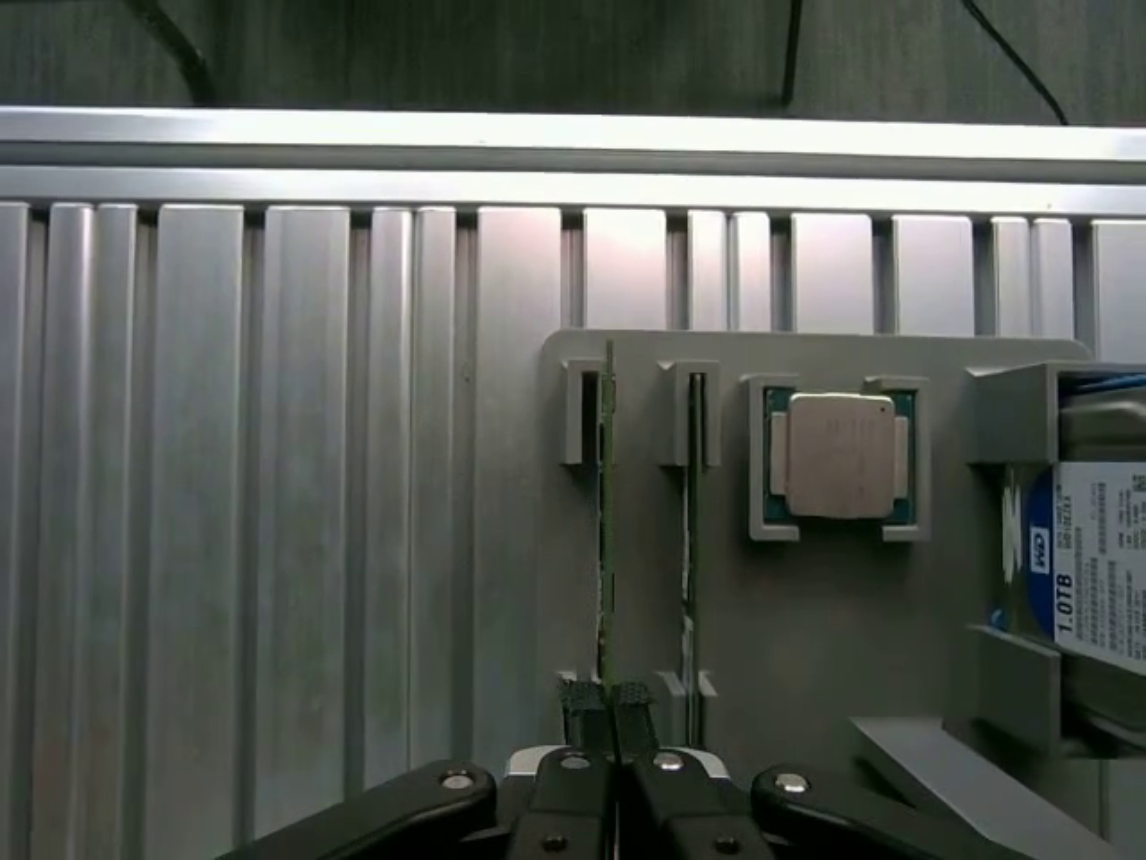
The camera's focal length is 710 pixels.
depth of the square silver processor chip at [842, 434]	0.244 m
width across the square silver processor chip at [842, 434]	0.039 m
